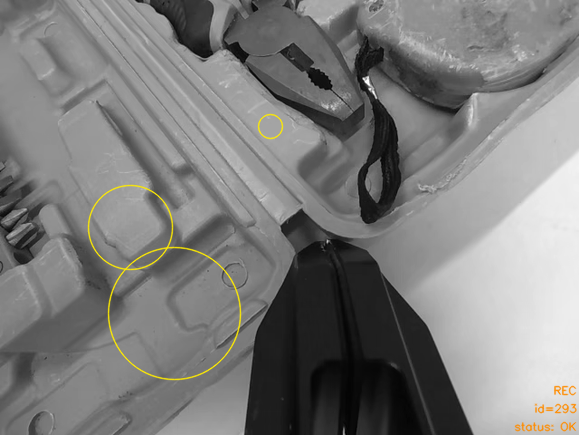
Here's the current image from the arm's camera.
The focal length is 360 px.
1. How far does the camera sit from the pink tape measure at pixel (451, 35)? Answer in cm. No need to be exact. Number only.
11
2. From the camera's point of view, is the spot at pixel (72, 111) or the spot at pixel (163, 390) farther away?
spot at pixel (72, 111)
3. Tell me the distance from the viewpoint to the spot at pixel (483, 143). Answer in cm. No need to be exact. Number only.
10
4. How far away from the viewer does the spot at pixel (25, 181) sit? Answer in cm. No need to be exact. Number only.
13
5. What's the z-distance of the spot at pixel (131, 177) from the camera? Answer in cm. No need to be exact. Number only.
12
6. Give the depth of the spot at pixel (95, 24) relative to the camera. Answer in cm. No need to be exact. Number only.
14
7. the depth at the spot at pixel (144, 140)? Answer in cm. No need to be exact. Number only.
12
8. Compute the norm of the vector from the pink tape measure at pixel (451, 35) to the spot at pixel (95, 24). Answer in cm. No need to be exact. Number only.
13
